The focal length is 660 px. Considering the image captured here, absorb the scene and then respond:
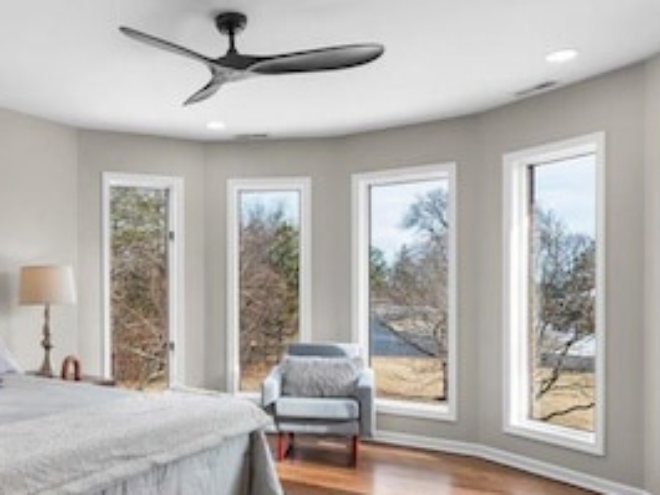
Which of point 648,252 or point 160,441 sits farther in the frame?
point 648,252

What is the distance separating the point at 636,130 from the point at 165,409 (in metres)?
3.26

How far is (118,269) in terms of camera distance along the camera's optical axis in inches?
208

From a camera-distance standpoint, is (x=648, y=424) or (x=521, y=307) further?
(x=521, y=307)

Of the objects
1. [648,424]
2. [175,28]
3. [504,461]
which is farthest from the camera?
[504,461]

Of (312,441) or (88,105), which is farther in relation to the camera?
(312,441)

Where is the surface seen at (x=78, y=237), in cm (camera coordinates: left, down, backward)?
(204, -8, -499)

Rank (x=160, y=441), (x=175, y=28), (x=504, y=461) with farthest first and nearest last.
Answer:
(x=504, y=461) > (x=175, y=28) > (x=160, y=441)

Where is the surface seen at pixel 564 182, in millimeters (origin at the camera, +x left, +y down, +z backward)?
(-1502, -422, -4948)

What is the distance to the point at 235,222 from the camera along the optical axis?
227 inches

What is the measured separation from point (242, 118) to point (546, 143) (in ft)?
6.87

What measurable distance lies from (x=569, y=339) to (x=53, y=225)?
12.4 ft

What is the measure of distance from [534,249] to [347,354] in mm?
1523

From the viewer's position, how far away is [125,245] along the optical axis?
5340 mm

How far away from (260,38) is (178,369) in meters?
3.15

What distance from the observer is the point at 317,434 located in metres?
4.76

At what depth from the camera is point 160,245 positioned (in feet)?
18.2

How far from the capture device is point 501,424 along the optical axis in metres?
5.09

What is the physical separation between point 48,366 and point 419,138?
11.1 ft

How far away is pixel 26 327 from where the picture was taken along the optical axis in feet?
14.7

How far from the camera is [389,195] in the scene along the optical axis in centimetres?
572

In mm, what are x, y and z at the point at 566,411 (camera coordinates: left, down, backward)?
(-1532, 1136, -4876)

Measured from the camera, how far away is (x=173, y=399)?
307 centimetres
